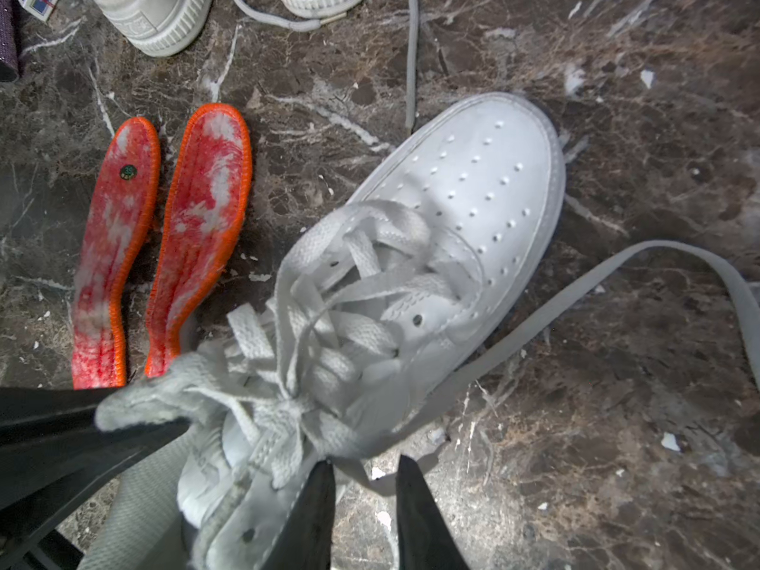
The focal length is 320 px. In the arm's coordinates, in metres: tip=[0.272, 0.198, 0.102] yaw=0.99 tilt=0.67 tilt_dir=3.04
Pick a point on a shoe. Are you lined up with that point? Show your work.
Shoe: at (475, 197)
Spot straight below the gripper: (361, 475)
Offset right in the image ~ 0.036 m
Offset up in the image ~ 0.092 m
Image right, in the arm's axes = (cos(yaw), sin(yaw)) = (cos(0.99), sin(0.99)) = (0.549, 0.836)
Image up, in the arm's axes = (-sin(yaw), cos(yaw)) = (-0.836, 0.549)
Move = offset right * image right + offset up * image up = 0.036 * (0.549, 0.836) + 0.092 * (-0.836, 0.549) = (-0.057, 0.081) m
Goal = tip + move = (0.272, 0.198) + (-0.057, 0.081) = (0.215, 0.279) m
Distance to move = sqrt((-0.057)**2 + 0.081**2) = 0.099 m
Lined up (within 0.02 m)? 0.099 >= 0.02, so no
